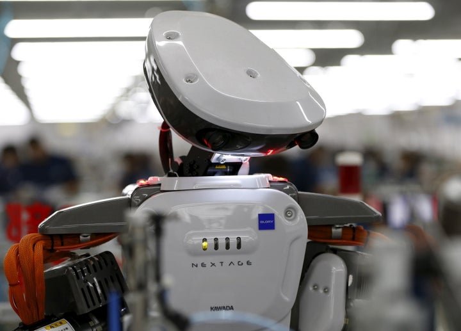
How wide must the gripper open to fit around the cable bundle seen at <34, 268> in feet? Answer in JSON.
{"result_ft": 0.3}
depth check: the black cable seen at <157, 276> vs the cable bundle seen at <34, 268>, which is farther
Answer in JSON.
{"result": "cable bundle"}
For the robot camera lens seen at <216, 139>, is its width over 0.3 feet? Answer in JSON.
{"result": false}
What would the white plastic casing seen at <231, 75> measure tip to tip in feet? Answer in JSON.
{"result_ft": 1.1}
